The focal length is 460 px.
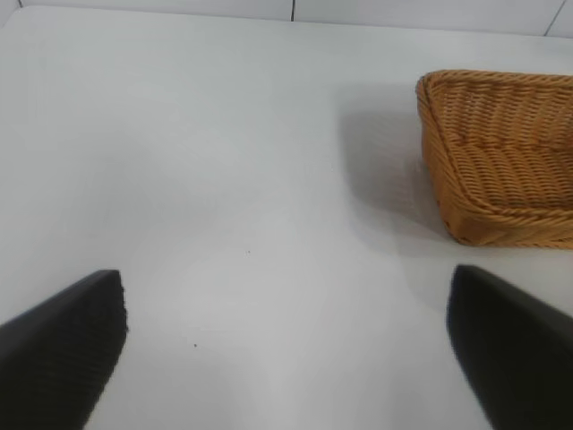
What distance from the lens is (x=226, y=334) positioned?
14.63 inches

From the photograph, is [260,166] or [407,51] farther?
[407,51]

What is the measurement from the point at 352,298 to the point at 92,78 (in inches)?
15.85

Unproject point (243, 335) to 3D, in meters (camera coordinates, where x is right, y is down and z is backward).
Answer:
(-0.038, 0.106, -0.372)

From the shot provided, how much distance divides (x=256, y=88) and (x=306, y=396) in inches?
14.43

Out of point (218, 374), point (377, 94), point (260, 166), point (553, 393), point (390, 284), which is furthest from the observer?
point (377, 94)

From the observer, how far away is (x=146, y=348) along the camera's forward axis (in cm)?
36.1

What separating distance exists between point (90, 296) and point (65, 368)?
1.6 centimetres

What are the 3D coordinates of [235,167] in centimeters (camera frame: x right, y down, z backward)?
(-5.9, -3.8, -48.6)

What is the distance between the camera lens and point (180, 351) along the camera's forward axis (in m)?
0.36

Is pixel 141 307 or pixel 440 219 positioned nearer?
pixel 141 307

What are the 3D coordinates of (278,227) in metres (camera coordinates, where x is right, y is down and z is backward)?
(-0.012, 0.024, -0.441)

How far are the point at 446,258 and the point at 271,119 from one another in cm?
24.7

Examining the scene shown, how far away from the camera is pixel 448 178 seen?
0.39 meters

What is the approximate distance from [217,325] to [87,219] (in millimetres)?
163

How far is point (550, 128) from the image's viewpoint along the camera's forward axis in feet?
1.66

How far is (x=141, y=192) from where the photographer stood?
456 millimetres

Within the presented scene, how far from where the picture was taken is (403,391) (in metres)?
0.35

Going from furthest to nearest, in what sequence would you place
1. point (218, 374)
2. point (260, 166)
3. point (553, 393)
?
point (260, 166) > point (218, 374) > point (553, 393)

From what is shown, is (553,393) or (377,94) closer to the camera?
(553,393)

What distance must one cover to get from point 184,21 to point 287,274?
1.374ft

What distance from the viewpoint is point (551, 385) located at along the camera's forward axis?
3.22 inches

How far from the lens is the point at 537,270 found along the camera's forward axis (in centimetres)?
42.7
